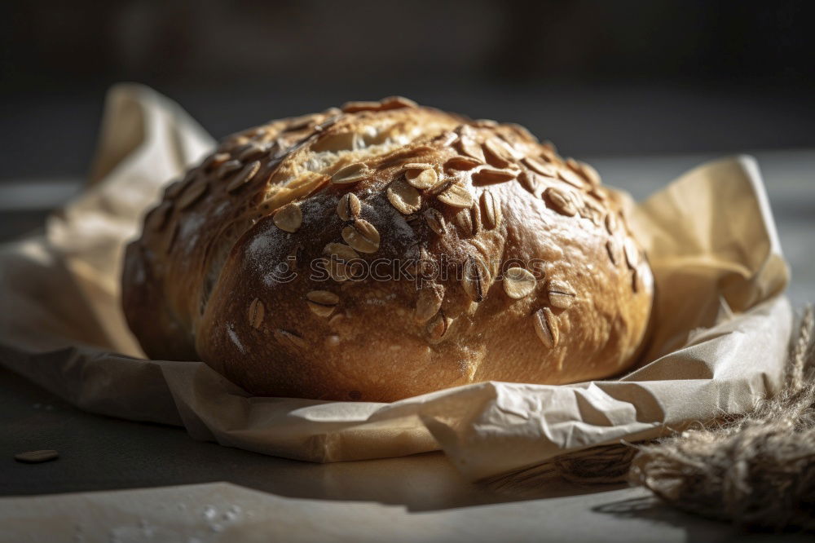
[request] Along whichever side is longest, how long is the baked bread seen at <387, 260>?
[1] 18.0 centimetres [2] 11.7 centimetres [3] 7.5 centimetres
[reply] [1] 18.0 centimetres
